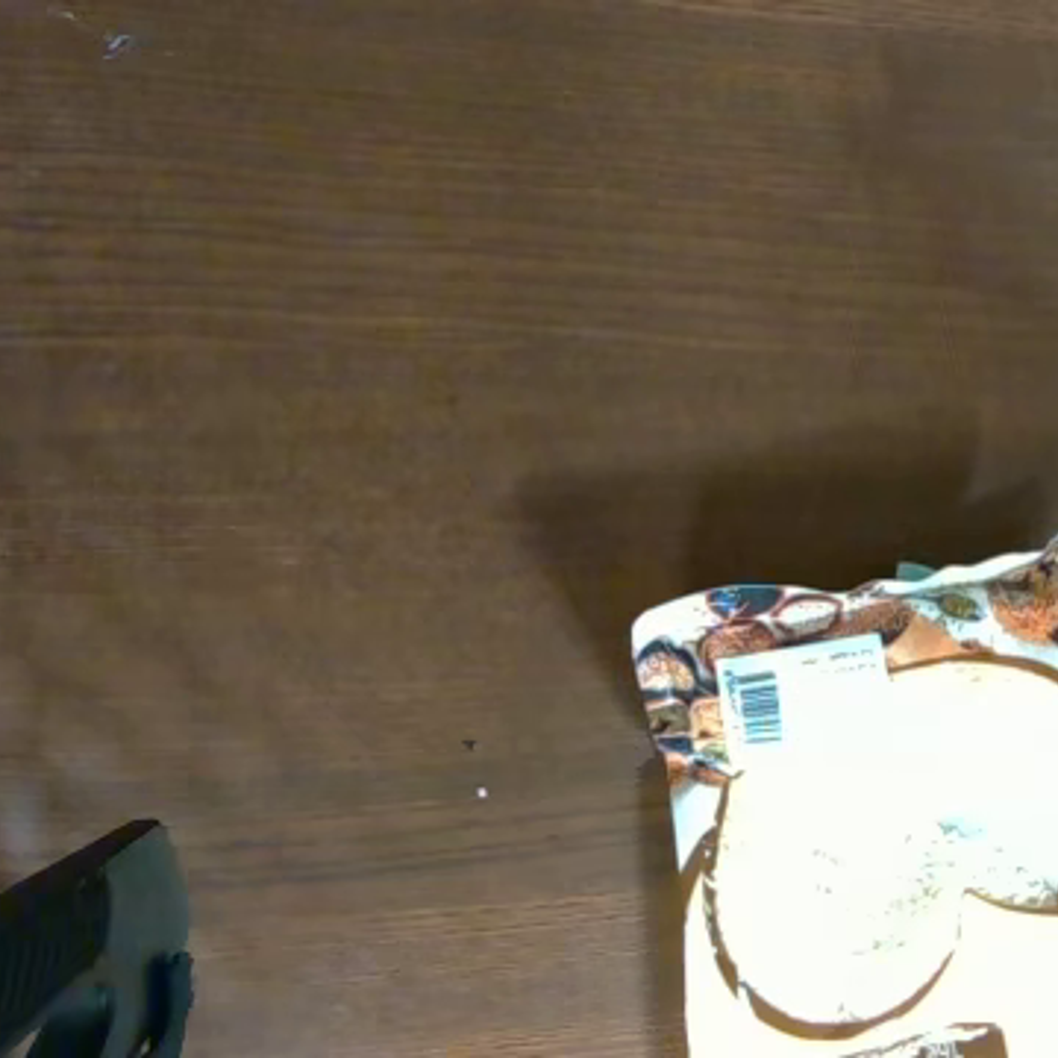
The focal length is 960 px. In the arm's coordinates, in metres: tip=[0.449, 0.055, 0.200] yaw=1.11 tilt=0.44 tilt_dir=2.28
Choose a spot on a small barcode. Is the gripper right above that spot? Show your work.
Small barcode: at (753, 689)
Going straight down, the gripper lands at: (533, 605)
Gap right in the image ≈ 0.062 m
Gap up in the image ≈ -0.021 m
Image right, in the arm's axes = (cos(yaw), sin(yaw)) = (cos(1.11), sin(1.11)) = (0.445, 0.896)
Image up, in the arm's axes = (-sin(yaw), cos(yaw)) = (-0.896, 0.445)
Move = gap right × image right + gap up × image up = 0.062 × (0.445, 0.896) + (-0.021) × (-0.896, 0.445) = (0.046, 0.046) m
New position = tip + move = (0.449, 0.055) + (0.046, 0.046) = (0.495, 0.101) m
Length of the move = √(0.046² + 0.046²) = 0.065 m
Lined up (within 0.02 m)? 0.065 ≥ 0.02, so no
